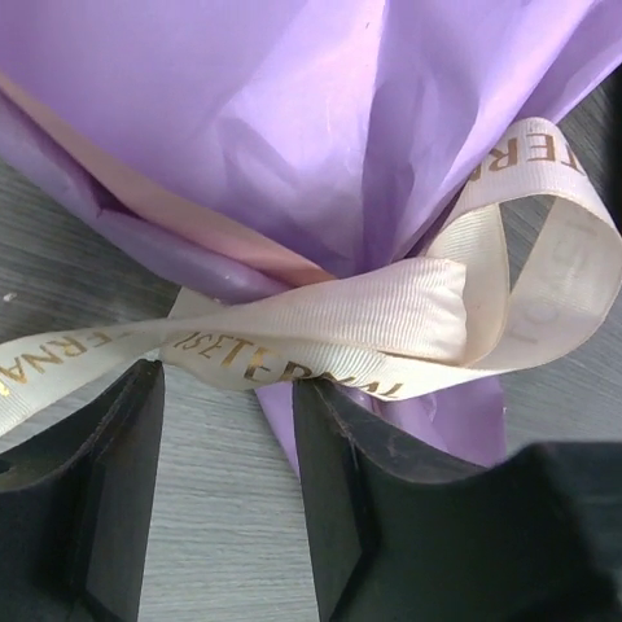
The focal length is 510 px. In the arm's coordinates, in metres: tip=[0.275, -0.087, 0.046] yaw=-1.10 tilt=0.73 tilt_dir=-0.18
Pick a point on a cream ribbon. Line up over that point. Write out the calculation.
Cream ribbon: at (437, 320)
Spot straight below the gripper: (180, 339)
Error right in the image ≈ 0.032 m
Error up in the image ≈ 0.025 m
Image right, in the arm's axes = (cos(yaw), sin(yaw)) = (cos(-1.10), sin(-1.10)) = (0.454, -0.891)
Image up, in the arm's axes = (-sin(yaw), cos(yaw)) = (0.891, 0.454)
Move = error right × image right + error up × image up = 0.032 × (0.454, -0.891) + 0.025 × (0.891, 0.454) = (0.037, -0.017) m
Target = tip + move = (0.275, -0.087) + (0.037, -0.017) = (0.312, -0.104) m
Distance to move = √(0.037² + (-0.017)²) = 0.041 m
Lined up already (within 0.02 m)? 0.041 ≥ 0.02, so no
